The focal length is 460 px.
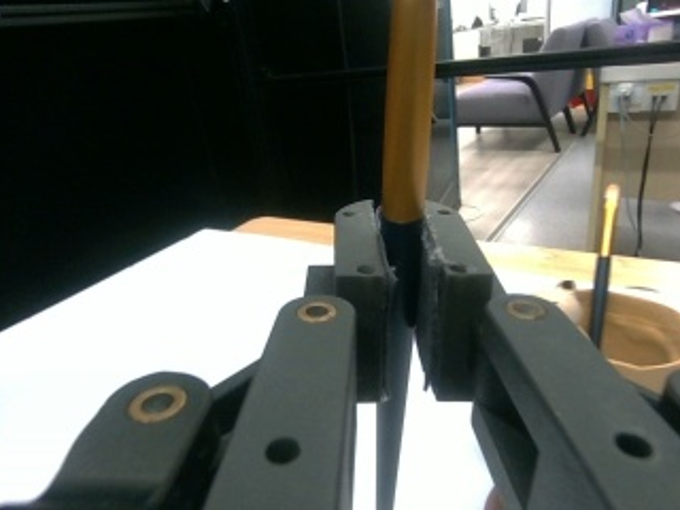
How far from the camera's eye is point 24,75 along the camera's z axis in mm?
1053

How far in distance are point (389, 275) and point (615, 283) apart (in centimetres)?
42.1

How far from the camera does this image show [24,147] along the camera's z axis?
1077mm

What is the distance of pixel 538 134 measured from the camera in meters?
3.561

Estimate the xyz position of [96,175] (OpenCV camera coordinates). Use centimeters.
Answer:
(-62.9, -20.7, 122.1)

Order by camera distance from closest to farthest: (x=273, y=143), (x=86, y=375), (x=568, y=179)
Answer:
(x=86, y=375) → (x=273, y=143) → (x=568, y=179)

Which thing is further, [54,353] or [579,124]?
[579,124]

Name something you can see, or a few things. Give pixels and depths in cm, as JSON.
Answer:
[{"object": "slim brush", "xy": [406, 117], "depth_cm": 8.9}]

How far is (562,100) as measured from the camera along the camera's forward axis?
334.3 cm

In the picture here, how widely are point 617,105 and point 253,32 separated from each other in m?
1.106

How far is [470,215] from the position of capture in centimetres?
231.7

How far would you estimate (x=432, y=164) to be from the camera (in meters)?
1.913

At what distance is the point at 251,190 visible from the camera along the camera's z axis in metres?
1.634

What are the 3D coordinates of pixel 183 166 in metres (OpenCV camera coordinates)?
(-0.474, -0.269, 1.428)

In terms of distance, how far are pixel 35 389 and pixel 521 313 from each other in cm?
43.6

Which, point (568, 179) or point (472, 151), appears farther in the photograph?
point (472, 151)

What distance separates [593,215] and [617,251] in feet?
0.831

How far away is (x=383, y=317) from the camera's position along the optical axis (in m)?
0.083
